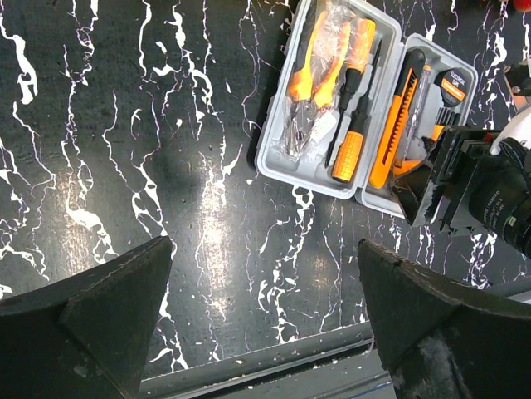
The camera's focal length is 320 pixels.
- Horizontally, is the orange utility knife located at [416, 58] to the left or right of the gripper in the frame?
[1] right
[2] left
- [1]
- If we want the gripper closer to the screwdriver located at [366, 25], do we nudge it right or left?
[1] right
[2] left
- [1]
